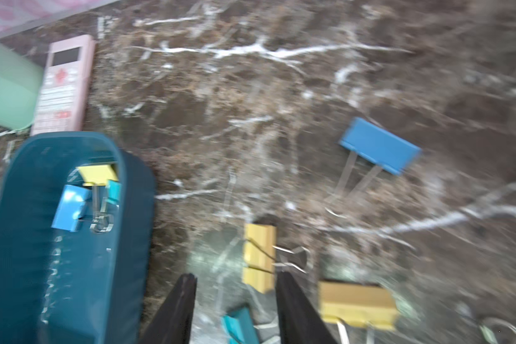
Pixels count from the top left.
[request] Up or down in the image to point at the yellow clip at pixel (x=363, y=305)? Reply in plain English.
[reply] The gripper, to aim squarely at the yellow clip at pixel (x=363, y=305), must move in the image down.
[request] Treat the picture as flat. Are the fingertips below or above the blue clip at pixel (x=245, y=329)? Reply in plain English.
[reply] The fingertips appear above the blue clip at pixel (x=245, y=329) in the picture.
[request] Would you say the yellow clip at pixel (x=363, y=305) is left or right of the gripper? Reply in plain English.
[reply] To center on the yellow clip at pixel (x=363, y=305), the arm must translate right.
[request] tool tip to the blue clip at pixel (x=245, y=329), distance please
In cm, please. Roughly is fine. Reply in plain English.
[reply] The blue clip at pixel (x=245, y=329) sits 12 cm from the gripper's fingertips.
